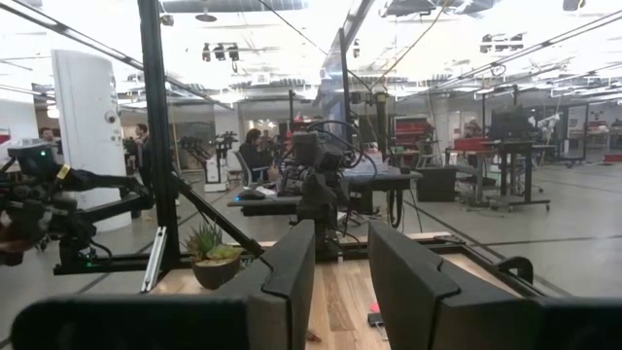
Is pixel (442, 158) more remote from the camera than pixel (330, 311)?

yes

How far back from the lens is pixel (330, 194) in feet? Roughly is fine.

about 2 ft

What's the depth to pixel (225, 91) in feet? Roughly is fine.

about 15 ft

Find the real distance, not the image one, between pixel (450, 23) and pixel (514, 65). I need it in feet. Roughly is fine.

about 4 ft

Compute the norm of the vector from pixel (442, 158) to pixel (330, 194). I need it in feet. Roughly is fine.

about 15 ft

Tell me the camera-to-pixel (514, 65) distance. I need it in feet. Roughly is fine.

about 15 ft

